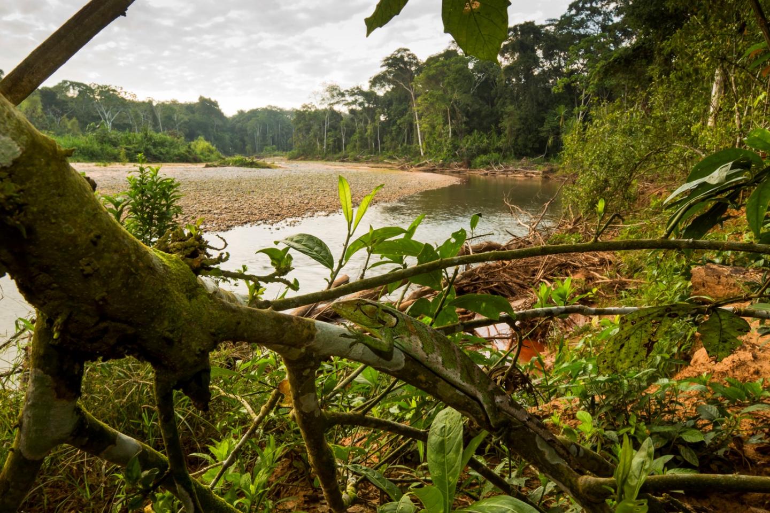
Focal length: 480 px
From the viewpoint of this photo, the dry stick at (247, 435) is 100.1 cm away.
